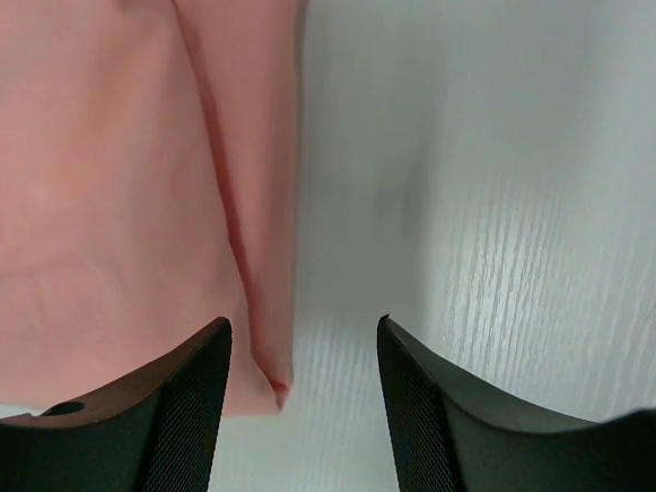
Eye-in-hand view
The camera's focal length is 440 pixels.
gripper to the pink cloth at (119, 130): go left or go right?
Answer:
left
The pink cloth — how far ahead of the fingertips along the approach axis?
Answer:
~65mm
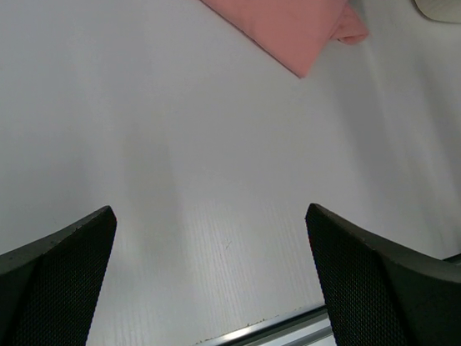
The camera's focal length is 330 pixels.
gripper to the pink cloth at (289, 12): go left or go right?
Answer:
right
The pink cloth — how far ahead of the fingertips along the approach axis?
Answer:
~348mm
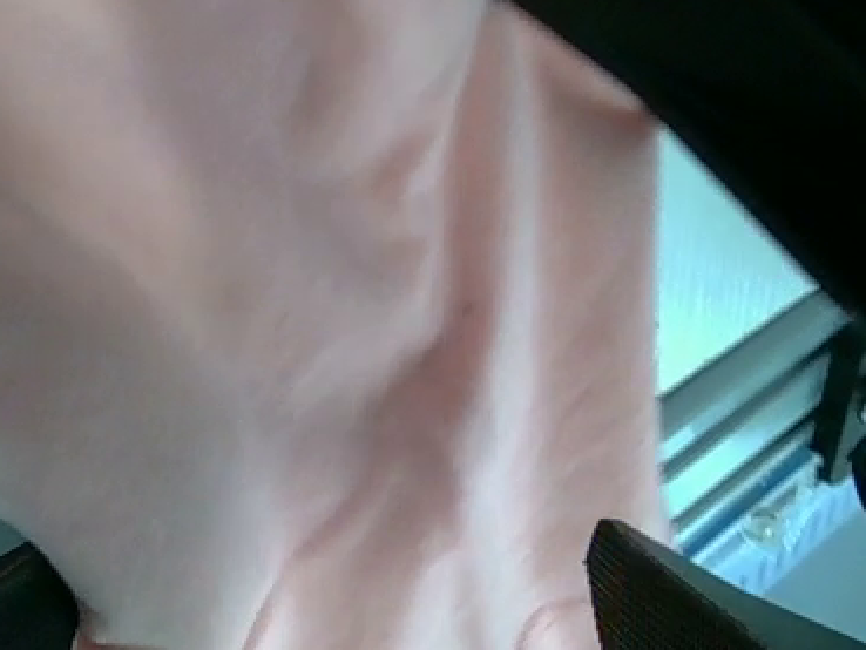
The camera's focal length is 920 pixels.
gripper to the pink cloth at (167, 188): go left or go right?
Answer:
left
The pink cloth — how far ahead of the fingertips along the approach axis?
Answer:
~27mm
